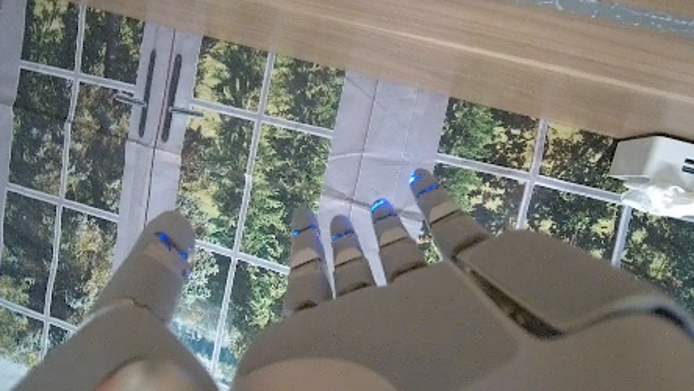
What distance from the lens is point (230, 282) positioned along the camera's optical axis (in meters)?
0.530

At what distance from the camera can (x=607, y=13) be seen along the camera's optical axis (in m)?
0.211

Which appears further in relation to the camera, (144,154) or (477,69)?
(144,154)

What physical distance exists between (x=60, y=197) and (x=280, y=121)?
406 millimetres

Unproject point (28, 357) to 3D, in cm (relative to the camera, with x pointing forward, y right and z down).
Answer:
(60.7, -56.8, 26.6)

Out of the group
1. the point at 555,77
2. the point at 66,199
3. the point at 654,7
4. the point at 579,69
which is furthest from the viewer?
the point at 66,199

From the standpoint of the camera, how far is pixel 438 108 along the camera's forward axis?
479mm

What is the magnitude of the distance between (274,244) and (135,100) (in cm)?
30.6

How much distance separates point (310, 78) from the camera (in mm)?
507

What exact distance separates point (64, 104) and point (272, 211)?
0.394 meters

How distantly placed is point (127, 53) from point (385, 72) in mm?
411

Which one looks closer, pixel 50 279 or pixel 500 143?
pixel 500 143

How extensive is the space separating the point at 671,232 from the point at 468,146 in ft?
0.880

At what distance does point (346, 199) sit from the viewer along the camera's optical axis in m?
0.498

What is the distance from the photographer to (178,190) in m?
0.542

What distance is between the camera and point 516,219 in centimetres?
46.4

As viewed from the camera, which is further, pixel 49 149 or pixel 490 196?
pixel 49 149

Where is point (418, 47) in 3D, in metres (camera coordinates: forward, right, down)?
(0.344, 0.068, -0.131)

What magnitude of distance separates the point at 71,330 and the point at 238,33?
542mm

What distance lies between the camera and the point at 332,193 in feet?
1.645

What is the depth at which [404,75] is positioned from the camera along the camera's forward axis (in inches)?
17.37

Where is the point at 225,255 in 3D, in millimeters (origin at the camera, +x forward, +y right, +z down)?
(532, -186, 85)

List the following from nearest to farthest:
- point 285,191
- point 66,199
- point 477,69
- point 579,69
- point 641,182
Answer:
point 579,69, point 477,69, point 641,182, point 285,191, point 66,199
